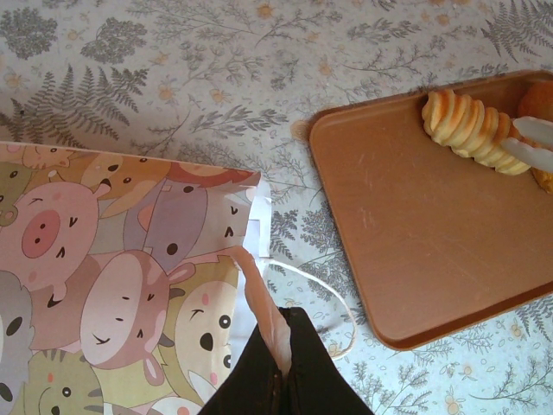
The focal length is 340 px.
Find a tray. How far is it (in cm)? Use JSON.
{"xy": [415, 243], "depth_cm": 37.9}
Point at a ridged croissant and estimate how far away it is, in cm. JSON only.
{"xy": [467, 125], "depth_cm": 37.7}
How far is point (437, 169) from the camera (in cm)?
40.4
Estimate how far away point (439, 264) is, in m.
0.378
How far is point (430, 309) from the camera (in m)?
0.365
